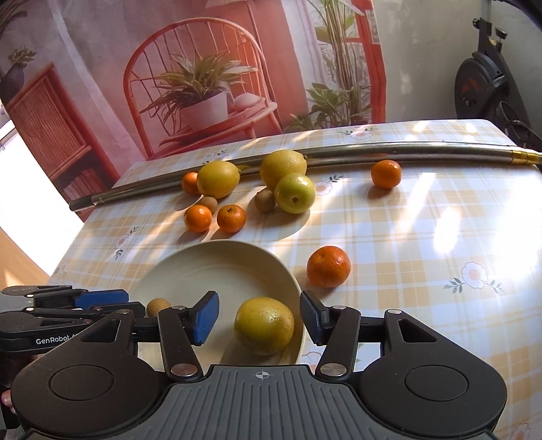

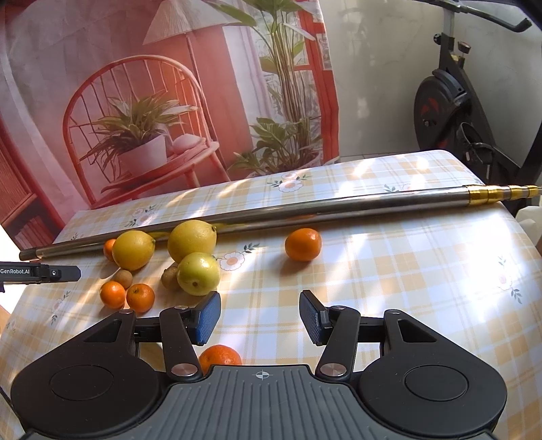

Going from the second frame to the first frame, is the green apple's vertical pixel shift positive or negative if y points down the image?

negative

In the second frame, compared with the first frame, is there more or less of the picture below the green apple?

less

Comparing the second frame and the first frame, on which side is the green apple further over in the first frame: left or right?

right

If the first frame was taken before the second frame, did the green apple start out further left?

no

